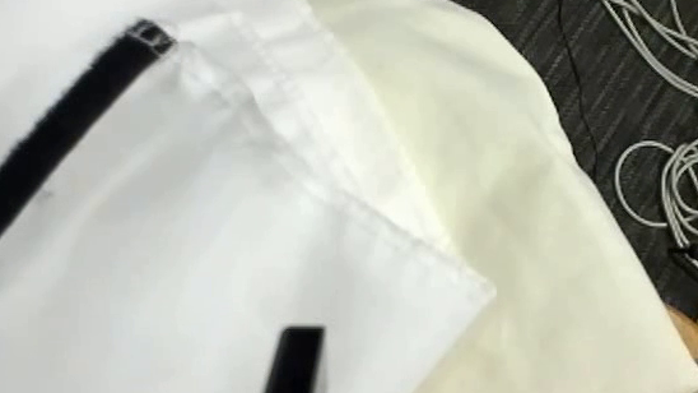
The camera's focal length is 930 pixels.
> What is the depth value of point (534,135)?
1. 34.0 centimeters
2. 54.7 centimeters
1
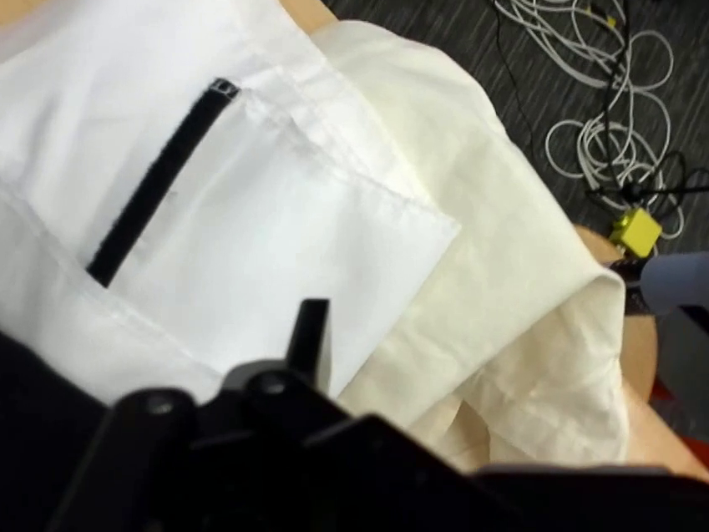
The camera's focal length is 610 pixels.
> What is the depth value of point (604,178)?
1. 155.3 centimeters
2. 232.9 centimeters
1
